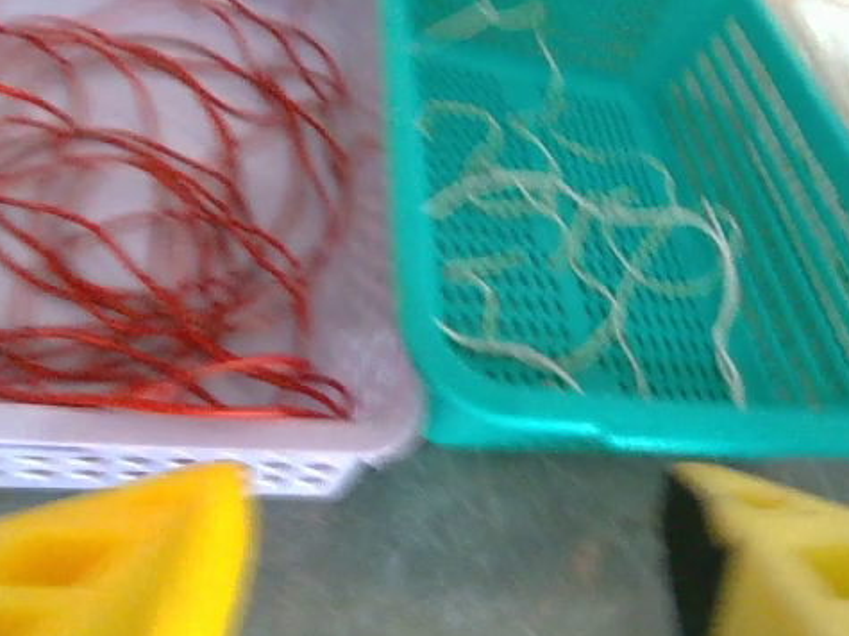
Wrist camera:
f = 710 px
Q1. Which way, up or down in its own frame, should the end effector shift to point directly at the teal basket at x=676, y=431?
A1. down

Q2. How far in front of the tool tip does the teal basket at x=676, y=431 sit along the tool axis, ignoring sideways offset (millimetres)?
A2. 102

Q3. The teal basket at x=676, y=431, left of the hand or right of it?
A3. right

